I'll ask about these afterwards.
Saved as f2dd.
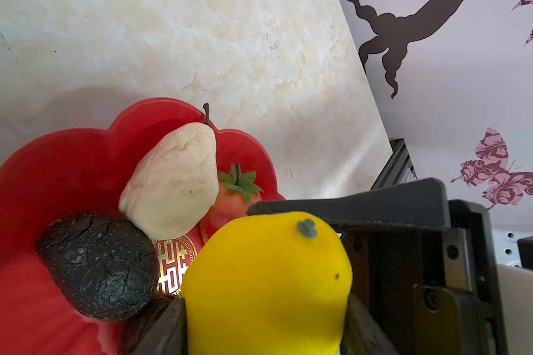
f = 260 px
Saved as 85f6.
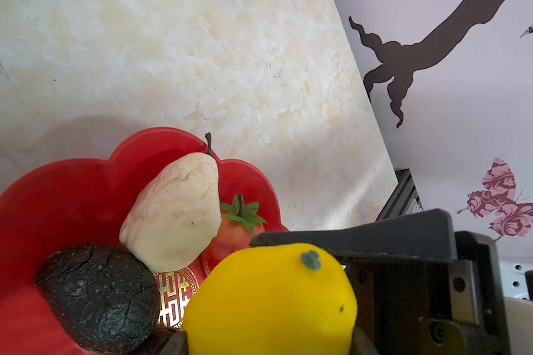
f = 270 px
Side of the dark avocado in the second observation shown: left.
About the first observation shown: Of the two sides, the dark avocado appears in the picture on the left.
